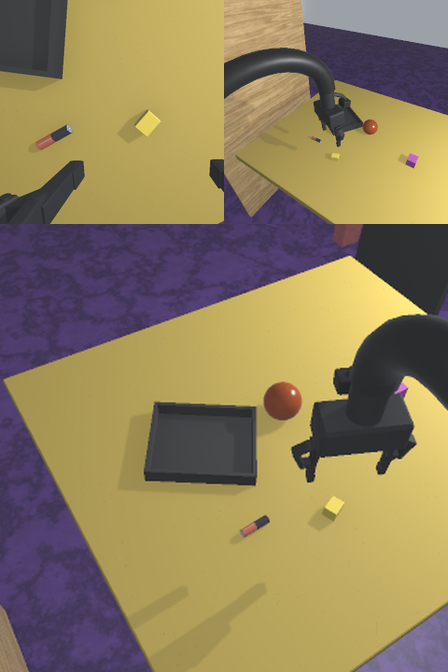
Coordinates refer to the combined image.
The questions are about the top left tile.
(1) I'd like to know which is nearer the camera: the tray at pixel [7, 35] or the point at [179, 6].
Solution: point at [179, 6]
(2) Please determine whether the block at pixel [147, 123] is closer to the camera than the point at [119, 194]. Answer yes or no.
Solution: Yes
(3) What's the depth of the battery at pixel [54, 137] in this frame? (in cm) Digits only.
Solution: 25
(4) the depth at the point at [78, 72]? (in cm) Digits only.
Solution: 25
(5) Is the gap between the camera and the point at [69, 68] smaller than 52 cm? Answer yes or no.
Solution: Yes
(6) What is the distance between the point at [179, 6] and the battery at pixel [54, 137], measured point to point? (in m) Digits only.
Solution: 0.25
